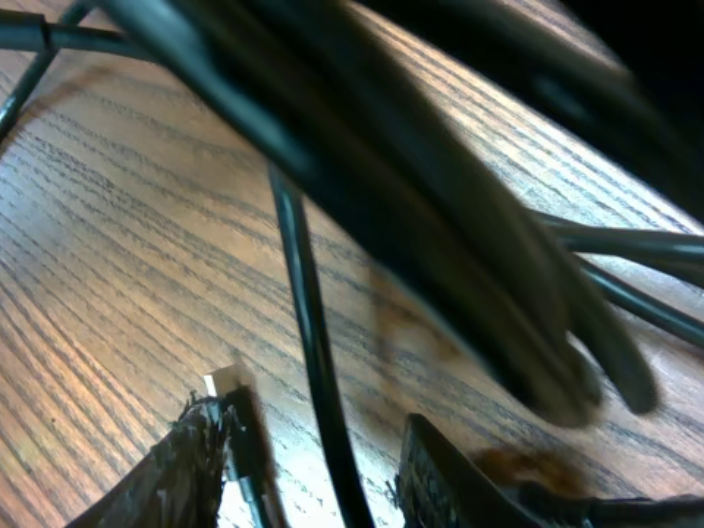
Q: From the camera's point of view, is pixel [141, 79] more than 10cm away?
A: Yep
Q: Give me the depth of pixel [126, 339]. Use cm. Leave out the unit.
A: 14.7
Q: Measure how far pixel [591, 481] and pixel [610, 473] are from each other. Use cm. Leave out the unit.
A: 0.5
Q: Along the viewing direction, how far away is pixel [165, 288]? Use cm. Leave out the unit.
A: 14.5
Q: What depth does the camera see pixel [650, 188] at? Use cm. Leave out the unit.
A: 11.9
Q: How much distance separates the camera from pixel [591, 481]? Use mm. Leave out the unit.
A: 118
